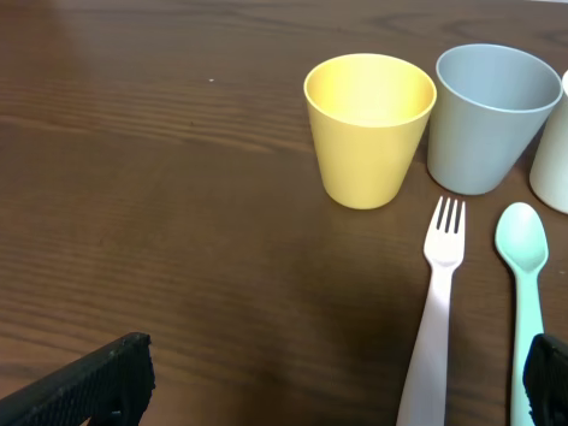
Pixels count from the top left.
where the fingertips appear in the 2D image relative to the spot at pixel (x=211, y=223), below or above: below
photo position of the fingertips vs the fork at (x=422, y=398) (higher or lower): higher
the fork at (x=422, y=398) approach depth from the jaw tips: 0.063 m
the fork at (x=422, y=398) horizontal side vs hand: right
